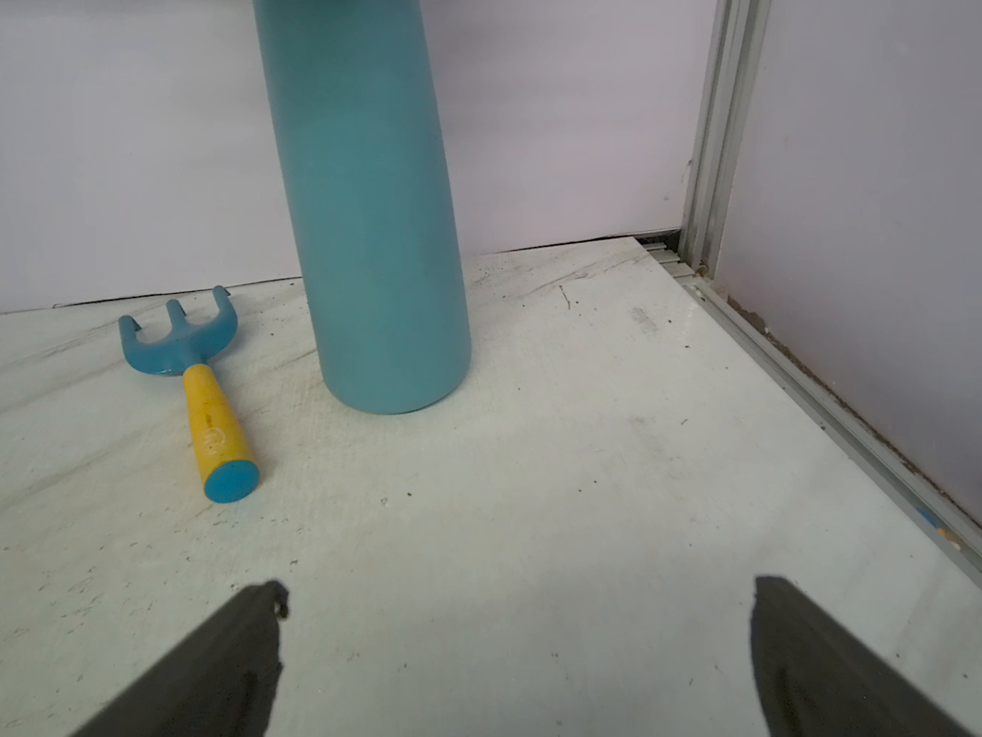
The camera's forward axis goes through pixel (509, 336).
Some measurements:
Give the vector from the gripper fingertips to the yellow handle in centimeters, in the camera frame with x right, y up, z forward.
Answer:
(-15.7, -0.4, 16.8)
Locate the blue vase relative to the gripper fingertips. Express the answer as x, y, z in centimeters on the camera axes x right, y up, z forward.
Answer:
(-7.0, 16.0, 11.2)
